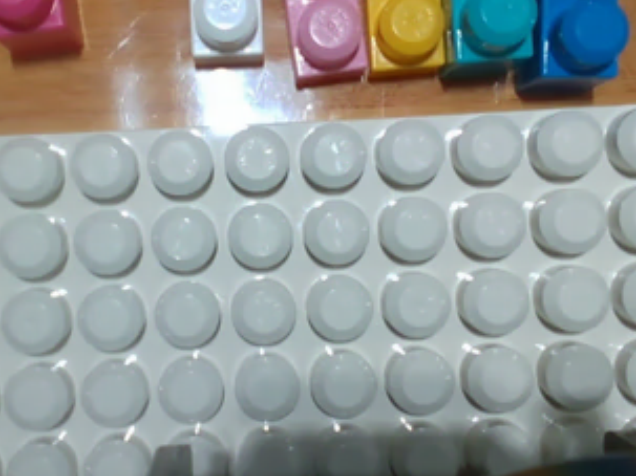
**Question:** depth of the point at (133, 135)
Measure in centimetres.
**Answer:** 40.0 centimetres

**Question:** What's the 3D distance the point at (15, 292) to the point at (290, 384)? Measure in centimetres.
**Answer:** 12.1 centimetres

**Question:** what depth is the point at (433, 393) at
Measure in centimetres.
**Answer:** 39.7 centimetres

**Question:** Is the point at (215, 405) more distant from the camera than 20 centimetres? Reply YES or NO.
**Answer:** YES

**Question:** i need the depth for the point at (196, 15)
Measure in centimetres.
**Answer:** 39.0 centimetres

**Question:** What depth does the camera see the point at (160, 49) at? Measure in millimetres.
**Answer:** 423 millimetres

